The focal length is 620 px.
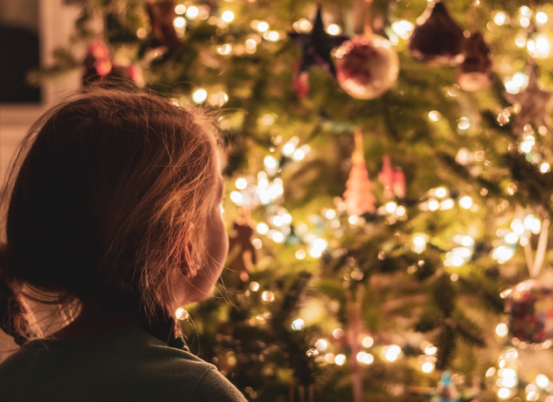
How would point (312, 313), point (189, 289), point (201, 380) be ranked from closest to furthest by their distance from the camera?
point (201, 380) → point (189, 289) → point (312, 313)

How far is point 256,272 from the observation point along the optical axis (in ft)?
4.17

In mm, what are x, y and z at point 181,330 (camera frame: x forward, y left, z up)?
(790, 121, -165)

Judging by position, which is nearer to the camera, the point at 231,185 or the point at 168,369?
the point at 168,369

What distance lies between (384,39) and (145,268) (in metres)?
0.88

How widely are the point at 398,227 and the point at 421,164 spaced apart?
0.88ft

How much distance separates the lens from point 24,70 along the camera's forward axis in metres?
2.50

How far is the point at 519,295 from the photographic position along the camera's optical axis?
1.12 meters

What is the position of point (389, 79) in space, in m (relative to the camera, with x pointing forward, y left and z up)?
(1.20, -0.22, 0.24)

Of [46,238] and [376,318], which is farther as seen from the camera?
[376,318]

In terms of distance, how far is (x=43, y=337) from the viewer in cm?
73

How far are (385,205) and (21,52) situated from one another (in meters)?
1.74

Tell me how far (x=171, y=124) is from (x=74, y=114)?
4.3 inches

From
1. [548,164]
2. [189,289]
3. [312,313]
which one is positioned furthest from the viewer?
[312,313]

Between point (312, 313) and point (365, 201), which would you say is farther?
point (312, 313)

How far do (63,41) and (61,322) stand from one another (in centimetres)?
193

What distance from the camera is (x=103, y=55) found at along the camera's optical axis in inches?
63.1

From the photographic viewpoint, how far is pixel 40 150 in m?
0.69

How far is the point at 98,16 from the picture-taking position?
5.24ft

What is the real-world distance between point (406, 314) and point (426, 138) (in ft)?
1.57

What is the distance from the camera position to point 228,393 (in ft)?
2.02

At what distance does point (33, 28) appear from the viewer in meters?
2.48

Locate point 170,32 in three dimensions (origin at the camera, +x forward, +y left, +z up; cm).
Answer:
(133, 23, 36)
